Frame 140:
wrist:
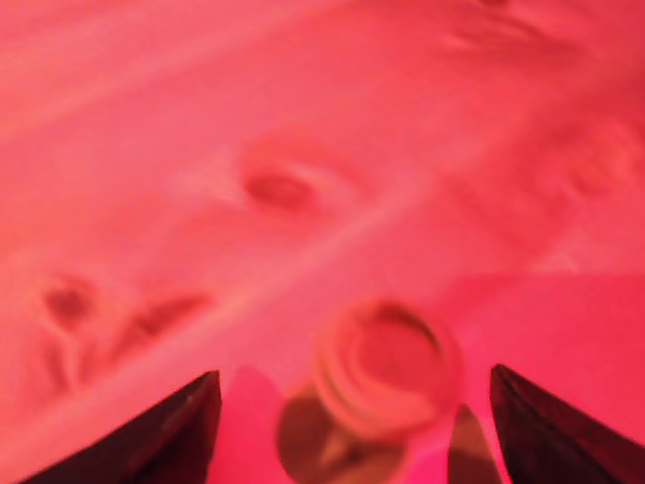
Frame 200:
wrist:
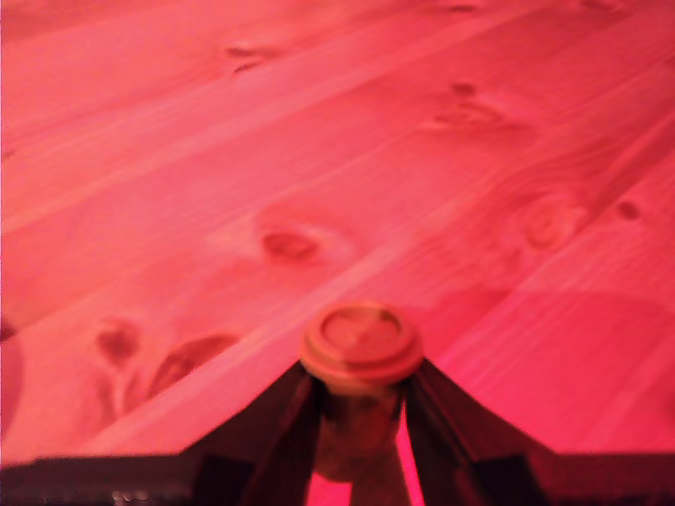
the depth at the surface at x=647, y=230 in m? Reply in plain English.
Approximately 0.222 meters.
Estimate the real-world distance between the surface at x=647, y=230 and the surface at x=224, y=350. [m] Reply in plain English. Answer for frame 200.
Just about 0.195 meters.
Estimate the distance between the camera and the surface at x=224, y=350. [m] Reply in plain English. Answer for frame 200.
The depth is 0.162 meters.
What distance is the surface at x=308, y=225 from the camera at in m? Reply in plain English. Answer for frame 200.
Approximately 0.206 meters.
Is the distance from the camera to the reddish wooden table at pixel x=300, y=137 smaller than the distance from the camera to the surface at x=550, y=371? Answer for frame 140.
No
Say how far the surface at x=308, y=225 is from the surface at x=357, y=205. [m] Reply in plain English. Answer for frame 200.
I get 0.026 meters.
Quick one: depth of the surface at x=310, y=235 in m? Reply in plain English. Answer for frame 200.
The surface at x=310, y=235 sits about 0.202 meters away.
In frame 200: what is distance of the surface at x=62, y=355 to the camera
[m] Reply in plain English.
Approximately 0.156 meters.
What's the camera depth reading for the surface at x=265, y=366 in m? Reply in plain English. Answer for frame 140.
The camera is 0.145 meters from the surface at x=265, y=366.
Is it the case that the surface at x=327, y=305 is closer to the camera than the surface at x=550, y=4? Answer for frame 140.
Yes
